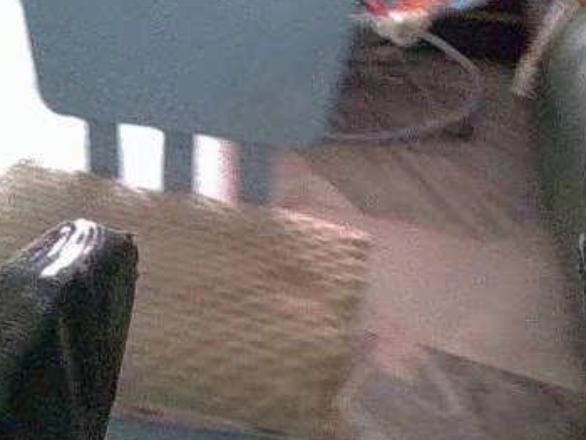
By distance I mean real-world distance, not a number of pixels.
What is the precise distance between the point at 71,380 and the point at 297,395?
53.6cm

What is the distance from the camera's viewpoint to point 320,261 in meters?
0.72

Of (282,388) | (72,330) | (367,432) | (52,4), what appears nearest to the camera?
(72,330)

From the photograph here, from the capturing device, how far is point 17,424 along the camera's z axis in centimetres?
6.6

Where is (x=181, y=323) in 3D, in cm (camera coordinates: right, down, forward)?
(-10.2, 9.5, 63.3)

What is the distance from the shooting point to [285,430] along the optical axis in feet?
1.95

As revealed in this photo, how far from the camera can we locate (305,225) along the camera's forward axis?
771 mm

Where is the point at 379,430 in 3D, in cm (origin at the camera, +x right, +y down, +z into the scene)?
(13.0, 31.6, 103.1)

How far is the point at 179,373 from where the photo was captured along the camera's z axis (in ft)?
1.98

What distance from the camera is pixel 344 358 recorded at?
0.63m

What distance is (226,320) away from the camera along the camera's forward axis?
0.64m

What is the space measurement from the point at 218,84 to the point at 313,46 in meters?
0.12

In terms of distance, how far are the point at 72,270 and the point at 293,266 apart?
0.63 metres

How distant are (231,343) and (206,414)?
6.4cm

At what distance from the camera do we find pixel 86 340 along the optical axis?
0.08m

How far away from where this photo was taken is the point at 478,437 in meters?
1.03

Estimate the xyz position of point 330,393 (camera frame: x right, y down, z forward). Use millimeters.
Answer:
(34, 153, 605)

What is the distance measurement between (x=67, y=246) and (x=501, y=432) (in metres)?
1.06

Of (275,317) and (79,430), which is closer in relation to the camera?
(79,430)

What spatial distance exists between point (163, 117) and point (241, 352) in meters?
0.31

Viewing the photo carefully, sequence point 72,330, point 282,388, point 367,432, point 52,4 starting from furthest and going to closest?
point 367,432 > point 52,4 > point 282,388 > point 72,330

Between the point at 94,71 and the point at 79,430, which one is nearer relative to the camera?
the point at 79,430

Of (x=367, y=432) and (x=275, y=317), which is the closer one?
(x=275, y=317)
